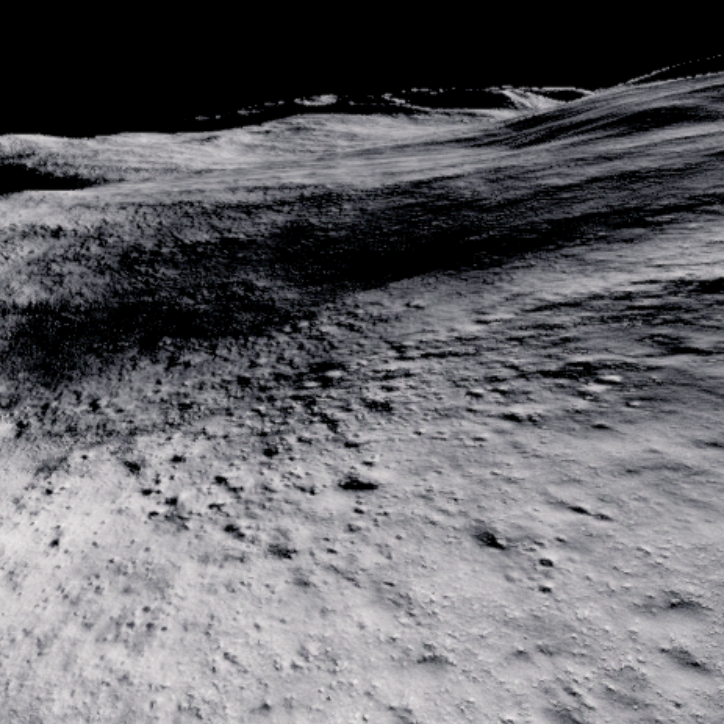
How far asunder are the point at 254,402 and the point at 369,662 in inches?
741

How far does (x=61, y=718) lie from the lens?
9130 millimetres

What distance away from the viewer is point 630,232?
34222mm

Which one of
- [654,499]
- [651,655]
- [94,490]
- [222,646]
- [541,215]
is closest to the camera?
[651,655]

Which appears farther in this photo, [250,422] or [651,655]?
[250,422]

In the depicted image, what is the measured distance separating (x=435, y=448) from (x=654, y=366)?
8.17 metres

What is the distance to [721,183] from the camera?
38618 mm

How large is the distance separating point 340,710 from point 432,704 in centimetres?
142

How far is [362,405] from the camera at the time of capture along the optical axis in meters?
21.5

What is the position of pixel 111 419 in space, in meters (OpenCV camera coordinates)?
(-14.95, 3.35, 30.58)

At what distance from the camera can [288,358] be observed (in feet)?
106

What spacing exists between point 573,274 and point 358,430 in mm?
19024

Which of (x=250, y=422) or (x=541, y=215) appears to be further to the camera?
(x=541, y=215)

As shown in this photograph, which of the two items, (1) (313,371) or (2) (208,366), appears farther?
(2) (208,366)

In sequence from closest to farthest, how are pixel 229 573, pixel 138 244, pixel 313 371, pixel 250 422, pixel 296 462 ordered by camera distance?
pixel 229 573
pixel 296 462
pixel 250 422
pixel 313 371
pixel 138 244

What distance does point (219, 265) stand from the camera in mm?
58667

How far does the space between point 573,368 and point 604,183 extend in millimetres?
39148

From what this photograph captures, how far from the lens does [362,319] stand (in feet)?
117

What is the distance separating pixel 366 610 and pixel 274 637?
1.79 metres

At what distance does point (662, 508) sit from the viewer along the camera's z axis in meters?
10.6

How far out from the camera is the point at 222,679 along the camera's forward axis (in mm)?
9197

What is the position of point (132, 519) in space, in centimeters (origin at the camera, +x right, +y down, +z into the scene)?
(-745, 506, 1682)

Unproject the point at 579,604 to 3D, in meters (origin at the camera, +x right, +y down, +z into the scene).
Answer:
(3.74, 4.13, 8.84)
